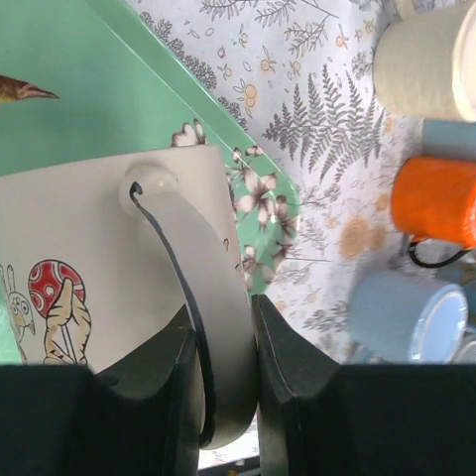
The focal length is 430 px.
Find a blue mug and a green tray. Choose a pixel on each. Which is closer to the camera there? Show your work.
Blue mug: pixel (407, 309), depth ≈ 40.9 cm
Green tray: pixel (76, 47), depth ≈ 24.0 cm
Compare the depths: 24.0 < 40.9
Closer to the camera: green tray
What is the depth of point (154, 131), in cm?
27.9
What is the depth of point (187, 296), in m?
0.108
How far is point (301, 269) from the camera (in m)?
0.404
